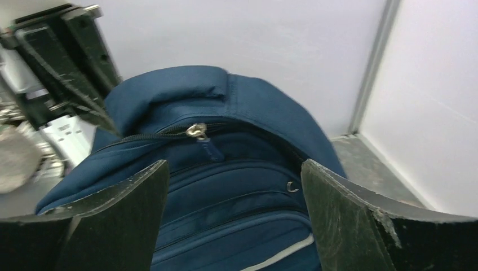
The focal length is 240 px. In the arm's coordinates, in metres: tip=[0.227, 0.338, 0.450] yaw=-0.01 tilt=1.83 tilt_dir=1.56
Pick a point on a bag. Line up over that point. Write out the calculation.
Bag: pixel (203, 118)
Spot straight below the gripper: (236, 230)
Offset right in the image: about -0.021 m
Offset up in the image: about 0.029 m
Image right, in the arm's axes = (cos(yaw), sin(yaw)) = (cos(-0.01), sin(-0.01)) = (1.000, -0.010)
Image up, in the arm's axes = (-sin(yaw), cos(yaw)) = (0.010, 1.000)
Move = offset right * image right + offset up * image up = -0.021 * (1.000, -0.010) + 0.029 * (0.010, 1.000) = (-0.021, 0.029) m
Target = tip + move = (0.227, 0.338) + (-0.021, 0.029) = (0.206, 0.367) m
Length of the move = sqrt((-0.021)^2 + 0.029^2) = 0.036 m
Already lined up (within 0.02 m)? 0.036 >= 0.02, so no
